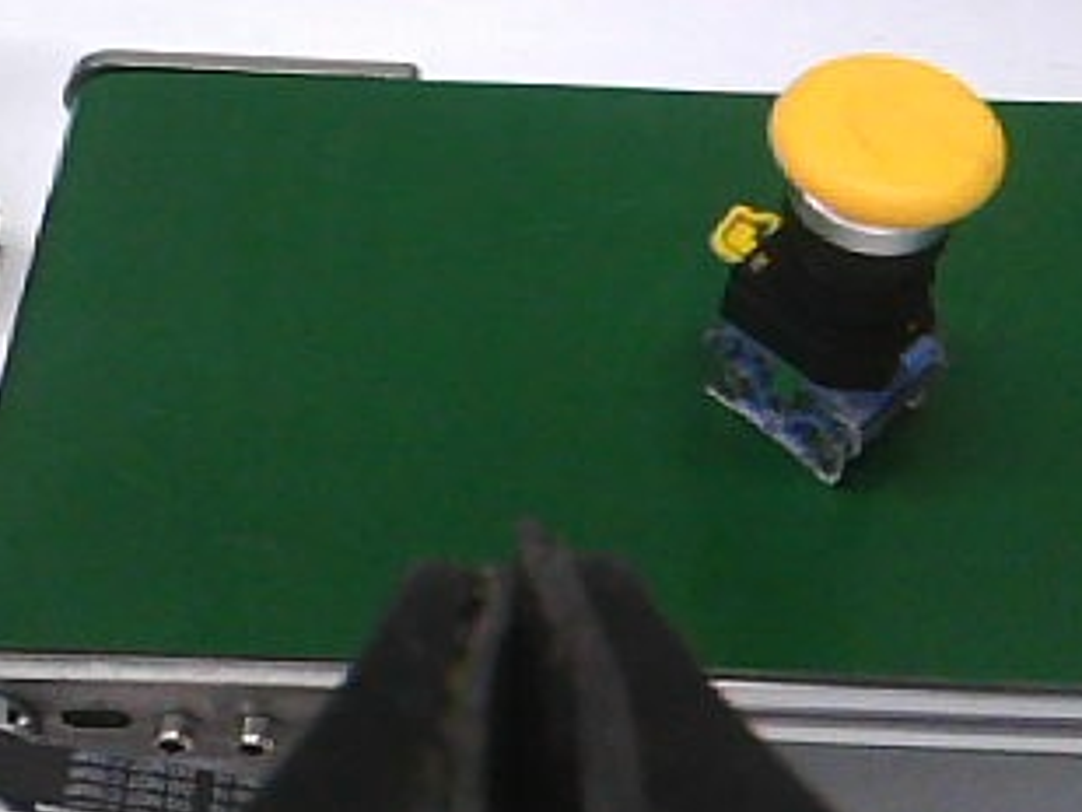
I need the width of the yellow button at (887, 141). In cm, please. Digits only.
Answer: 3.7
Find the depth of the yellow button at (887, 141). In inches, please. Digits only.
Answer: 10.8
